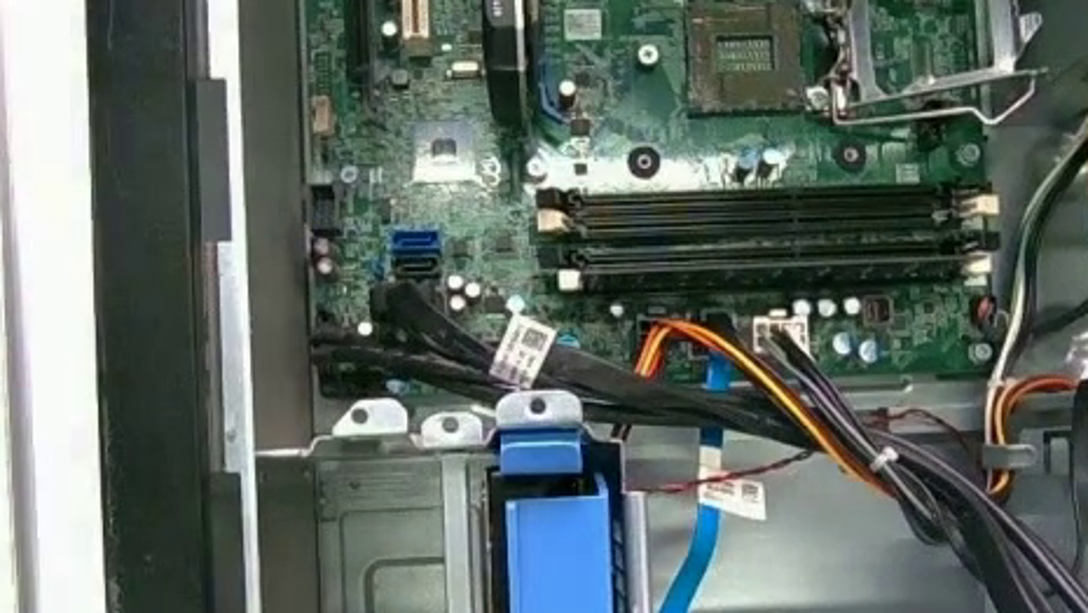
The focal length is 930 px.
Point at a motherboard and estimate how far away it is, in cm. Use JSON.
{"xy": [586, 97], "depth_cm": 33.4}
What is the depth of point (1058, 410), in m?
0.29
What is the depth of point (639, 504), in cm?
20.0
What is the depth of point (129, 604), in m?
0.17
